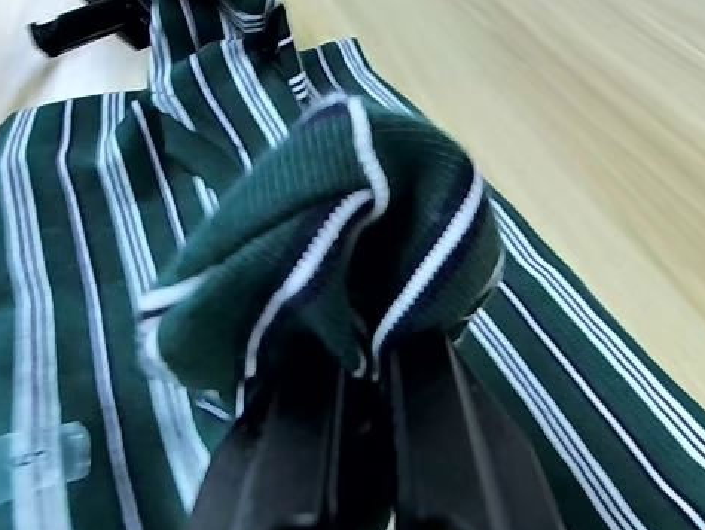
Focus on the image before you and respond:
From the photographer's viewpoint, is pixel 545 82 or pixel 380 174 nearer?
pixel 380 174

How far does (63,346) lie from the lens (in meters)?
0.17

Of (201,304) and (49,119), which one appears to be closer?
(201,304)

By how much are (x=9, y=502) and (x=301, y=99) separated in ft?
0.67

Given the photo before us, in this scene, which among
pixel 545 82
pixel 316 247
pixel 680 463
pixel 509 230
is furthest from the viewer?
pixel 545 82

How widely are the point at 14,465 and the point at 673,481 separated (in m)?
0.20

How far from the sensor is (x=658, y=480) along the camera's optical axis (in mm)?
128

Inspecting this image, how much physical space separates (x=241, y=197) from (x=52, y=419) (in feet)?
0.43

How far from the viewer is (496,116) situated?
0.788 feet

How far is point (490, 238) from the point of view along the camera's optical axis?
0.07m

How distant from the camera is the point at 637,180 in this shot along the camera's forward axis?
206 mm

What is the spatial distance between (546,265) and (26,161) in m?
0.25

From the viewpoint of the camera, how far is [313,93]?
25.3cm

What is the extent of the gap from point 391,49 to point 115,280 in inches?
8.17

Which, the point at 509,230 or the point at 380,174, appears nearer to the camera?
the point at 380,174

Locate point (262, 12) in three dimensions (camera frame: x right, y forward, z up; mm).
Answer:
(-48, 250, 137)

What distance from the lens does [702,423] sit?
137 millimetres

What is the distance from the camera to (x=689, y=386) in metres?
0.14

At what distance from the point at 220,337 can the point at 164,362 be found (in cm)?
1.0

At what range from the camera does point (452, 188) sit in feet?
0.23

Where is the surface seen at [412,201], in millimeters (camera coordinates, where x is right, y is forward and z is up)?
(9, 69, 10)

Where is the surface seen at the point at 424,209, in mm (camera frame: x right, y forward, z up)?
(11, 69, 9)

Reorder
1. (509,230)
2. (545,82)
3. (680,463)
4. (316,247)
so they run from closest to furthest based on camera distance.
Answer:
(316,247), (680,463), (509,230), (545,82)
